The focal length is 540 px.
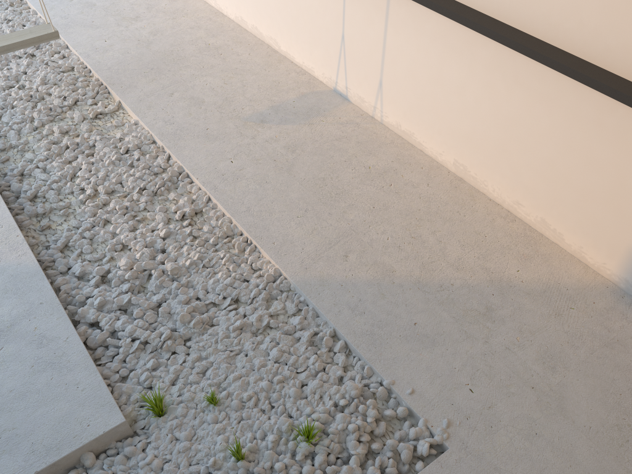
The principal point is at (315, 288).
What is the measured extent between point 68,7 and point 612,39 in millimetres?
3855

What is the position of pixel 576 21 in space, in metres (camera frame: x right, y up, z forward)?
(0.91, 0.93, 1.90)

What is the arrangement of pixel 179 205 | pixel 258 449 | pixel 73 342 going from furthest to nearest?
pixel 179 205 → pixel 73 342 → pixel 258 449

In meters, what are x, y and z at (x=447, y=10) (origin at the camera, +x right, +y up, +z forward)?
(0.53, 1.13, 2.21)

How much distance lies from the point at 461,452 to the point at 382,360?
43cm

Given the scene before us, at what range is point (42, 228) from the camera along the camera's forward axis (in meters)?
2.58

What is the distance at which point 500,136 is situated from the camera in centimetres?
242

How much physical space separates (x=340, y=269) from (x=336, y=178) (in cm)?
62

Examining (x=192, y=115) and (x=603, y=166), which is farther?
(x=192, y=115)

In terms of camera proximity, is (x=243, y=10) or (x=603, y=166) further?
(x=243, y=10)

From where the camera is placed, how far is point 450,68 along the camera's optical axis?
248 centimetres

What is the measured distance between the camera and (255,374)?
2.04 meters

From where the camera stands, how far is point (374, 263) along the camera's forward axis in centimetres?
237

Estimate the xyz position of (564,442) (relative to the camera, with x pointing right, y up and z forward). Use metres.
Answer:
(0.84, -0.52, 1.84)

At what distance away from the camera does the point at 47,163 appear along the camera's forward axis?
288cm

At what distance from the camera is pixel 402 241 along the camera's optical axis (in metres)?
2.46

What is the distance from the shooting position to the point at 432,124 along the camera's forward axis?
108 inches

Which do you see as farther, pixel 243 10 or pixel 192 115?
pixel 243 10

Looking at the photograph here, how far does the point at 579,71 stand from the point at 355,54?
140 cm

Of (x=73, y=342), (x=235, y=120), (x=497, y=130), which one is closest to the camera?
(x=73, y=342)

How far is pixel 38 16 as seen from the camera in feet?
13.2

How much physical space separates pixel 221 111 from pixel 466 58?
143cm

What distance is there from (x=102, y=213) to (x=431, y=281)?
158 centimetres
